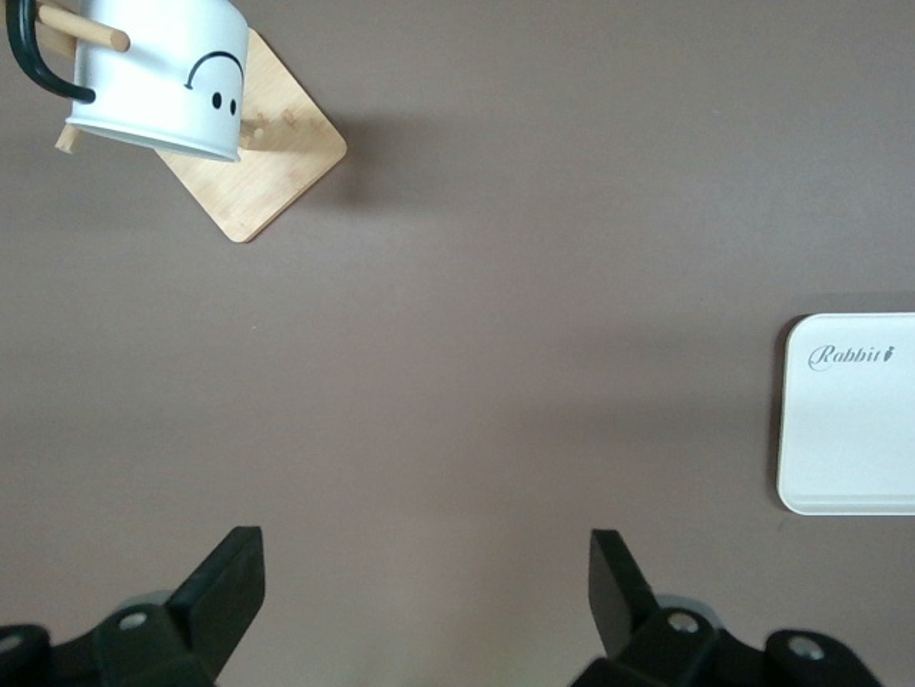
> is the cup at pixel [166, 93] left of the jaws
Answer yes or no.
yes
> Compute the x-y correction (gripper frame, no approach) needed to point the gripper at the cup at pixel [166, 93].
left by 152 millimeters, then up by 190 millimeters
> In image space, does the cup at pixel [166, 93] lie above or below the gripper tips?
above
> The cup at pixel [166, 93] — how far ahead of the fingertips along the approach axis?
about 154 millimeters
